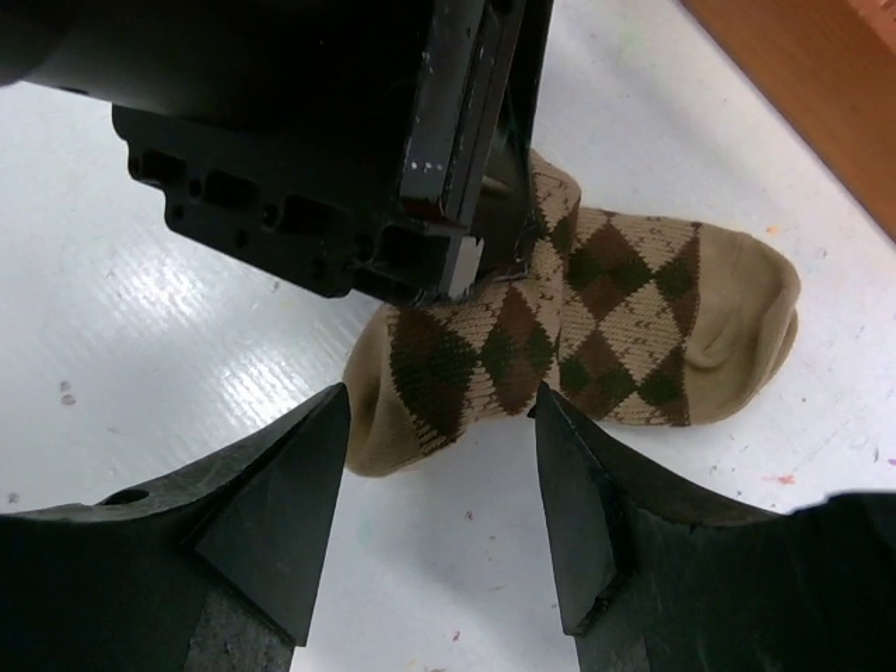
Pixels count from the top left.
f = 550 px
Say how far the tool tip is from the tan-and-dark-brown argyle sock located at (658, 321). Use m. Tell me briefly.

approx 0.084 metres

